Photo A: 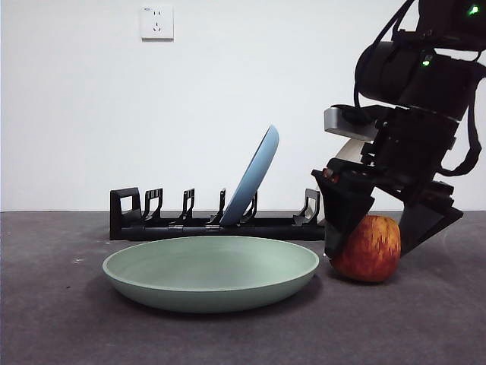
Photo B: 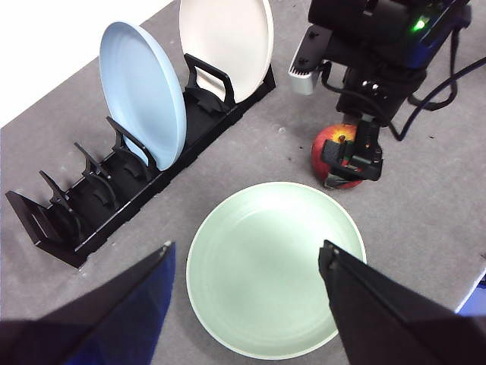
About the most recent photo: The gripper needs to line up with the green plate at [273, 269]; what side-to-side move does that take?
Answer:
right by 2.9 cm
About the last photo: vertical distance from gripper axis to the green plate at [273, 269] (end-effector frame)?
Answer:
down by 16.3 cm
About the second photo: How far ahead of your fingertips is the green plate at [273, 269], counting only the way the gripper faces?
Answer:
approximately 22.5 cm
